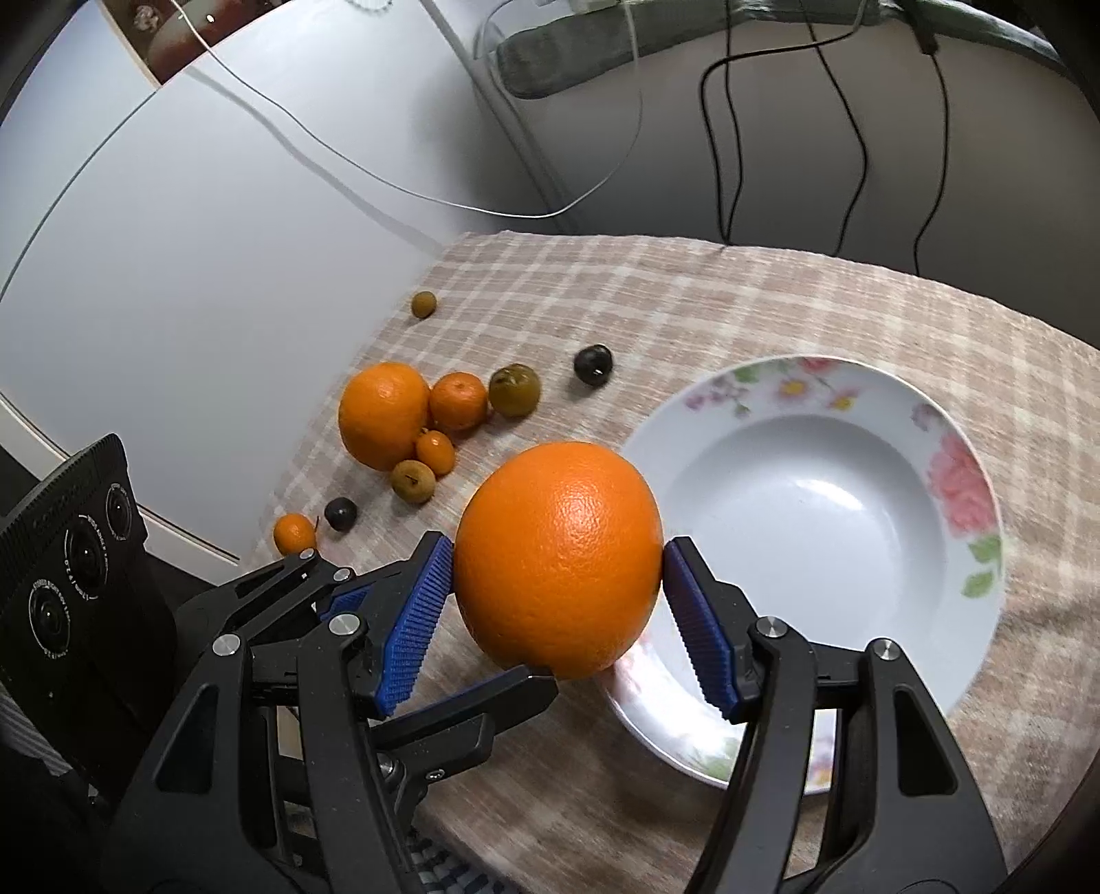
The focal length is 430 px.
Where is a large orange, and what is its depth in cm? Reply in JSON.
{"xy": [559, 559], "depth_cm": 10.2}
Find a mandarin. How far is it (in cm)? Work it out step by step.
Pixel: (459, 401)
Endpoints: (429, 408), (489, 401)
Size in pixels = √((489 - 429)² + (408 - 401)²) = 60 px
True size ≈ 4.0 cm
Depth = focal length · true size / size in pixels = 430 · 4.0 / 60 = 28.7 cm
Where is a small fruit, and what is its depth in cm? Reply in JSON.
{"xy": [425, 304], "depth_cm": 39.0}
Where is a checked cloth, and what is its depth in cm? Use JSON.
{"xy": [688, 303], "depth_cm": 26.0}
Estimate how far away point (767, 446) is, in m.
0.175
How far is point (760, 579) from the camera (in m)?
0.155
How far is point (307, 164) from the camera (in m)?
0.306
